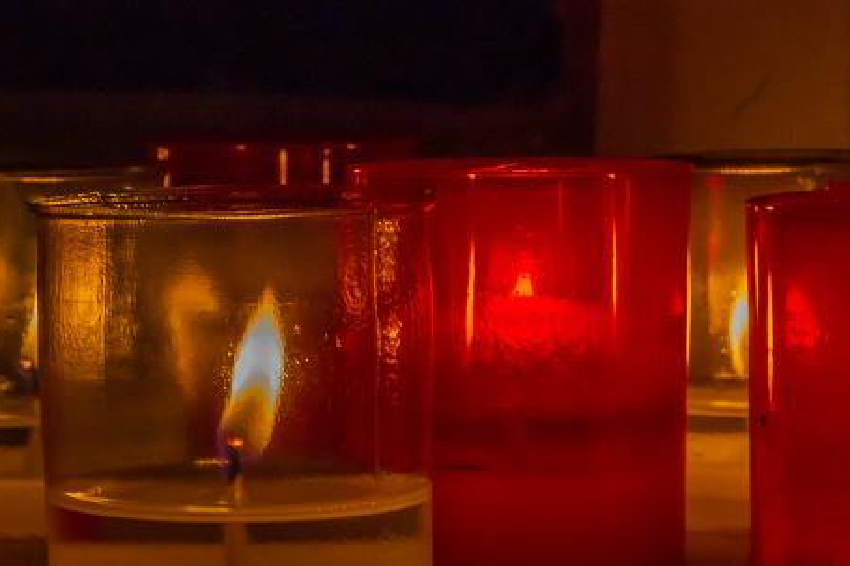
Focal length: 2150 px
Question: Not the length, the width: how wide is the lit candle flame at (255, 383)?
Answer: 0.007m

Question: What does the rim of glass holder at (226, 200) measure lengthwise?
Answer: 0.064m

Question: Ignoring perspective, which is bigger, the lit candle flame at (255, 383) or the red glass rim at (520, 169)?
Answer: The red glass rim

